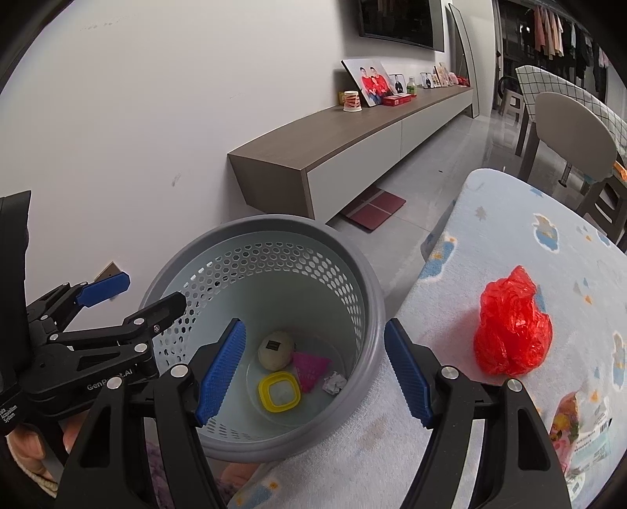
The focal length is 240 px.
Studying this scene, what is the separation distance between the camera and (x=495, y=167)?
3.864 feet

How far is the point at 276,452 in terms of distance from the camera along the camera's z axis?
0.422 feet

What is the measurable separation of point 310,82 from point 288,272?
80.6 cm

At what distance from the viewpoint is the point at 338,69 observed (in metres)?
0.766

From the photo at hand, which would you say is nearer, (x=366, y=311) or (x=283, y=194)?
(x=366, y=311)

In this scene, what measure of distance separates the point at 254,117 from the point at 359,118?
1.169 feet

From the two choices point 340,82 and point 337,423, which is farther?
point 340,82

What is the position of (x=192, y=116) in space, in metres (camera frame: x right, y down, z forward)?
(-0.335, -0.415, 0.504)

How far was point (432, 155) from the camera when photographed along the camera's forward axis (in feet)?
4.180

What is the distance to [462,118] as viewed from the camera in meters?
1.879

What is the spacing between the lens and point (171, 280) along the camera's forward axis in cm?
26.3

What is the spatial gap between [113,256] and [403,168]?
4.387ft

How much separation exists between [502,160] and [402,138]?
117.4 cm

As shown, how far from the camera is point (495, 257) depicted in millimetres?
224

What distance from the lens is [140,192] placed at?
497 millimetres

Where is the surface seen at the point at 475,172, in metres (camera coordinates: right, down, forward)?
(0.291, -0.172, 0.340)

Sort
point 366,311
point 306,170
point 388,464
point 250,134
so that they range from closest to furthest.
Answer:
point 388,464 → point 366,311 → point 306,170 → point 250,134
